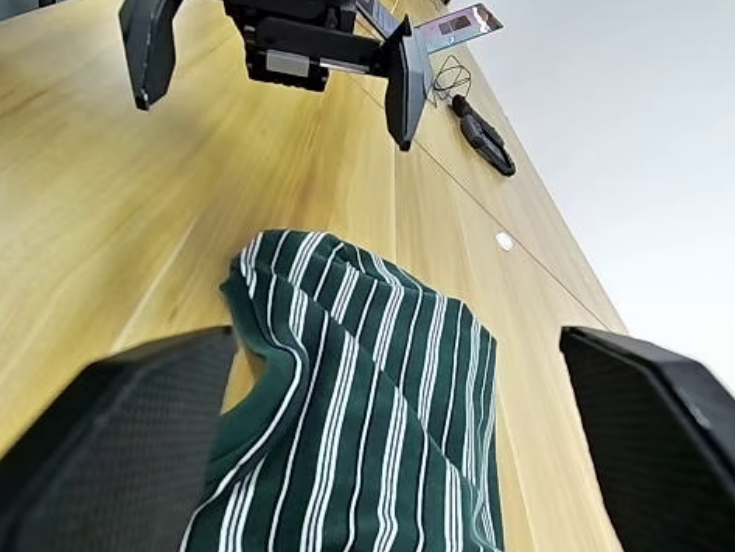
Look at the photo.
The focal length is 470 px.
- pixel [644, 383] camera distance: 0.069 m
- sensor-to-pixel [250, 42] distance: 0.252 m
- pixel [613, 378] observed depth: 0.079 m
